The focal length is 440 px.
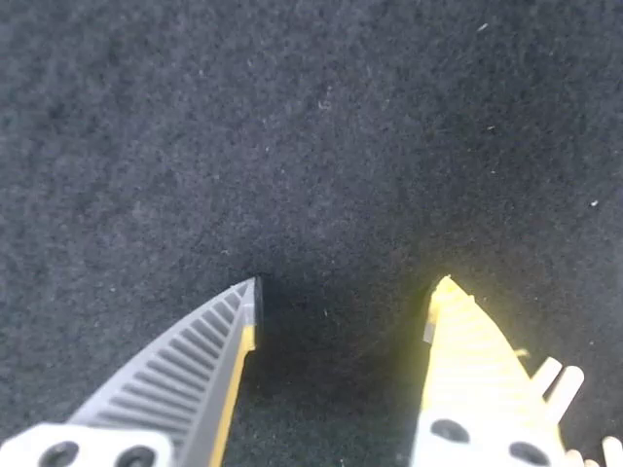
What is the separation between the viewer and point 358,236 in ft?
0.42

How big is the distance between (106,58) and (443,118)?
0.09 metres

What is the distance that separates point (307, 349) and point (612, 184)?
111 millimetres

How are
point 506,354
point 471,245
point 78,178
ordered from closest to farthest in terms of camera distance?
point 506,354 < point 78,178 < point 471,245

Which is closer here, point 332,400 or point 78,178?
point 78,178

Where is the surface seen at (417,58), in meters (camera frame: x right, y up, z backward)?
(0.031, 0.045, -0.118)

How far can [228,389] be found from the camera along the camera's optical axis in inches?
3.45

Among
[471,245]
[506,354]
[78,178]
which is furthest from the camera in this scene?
[471,245]

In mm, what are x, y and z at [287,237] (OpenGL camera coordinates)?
(-4, -3, -125)

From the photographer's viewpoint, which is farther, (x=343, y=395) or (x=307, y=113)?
(x=343, y=395)

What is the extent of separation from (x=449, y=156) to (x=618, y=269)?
0.08 metres

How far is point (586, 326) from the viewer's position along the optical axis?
0.508 ft

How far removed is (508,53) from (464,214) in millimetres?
46

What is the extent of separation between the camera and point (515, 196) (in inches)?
5.32

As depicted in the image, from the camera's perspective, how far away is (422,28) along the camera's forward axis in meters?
0.12

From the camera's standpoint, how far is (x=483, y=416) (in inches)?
3.10

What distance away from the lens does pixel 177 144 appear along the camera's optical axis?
0.11 m

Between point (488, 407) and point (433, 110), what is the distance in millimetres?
77

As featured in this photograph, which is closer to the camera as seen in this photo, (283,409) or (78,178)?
(78,178)

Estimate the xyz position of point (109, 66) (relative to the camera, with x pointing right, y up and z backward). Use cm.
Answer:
(-4.6, 3.8, -10.6)

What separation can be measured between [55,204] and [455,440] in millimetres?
104

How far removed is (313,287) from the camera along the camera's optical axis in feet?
0.43

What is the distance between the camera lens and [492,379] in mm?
86
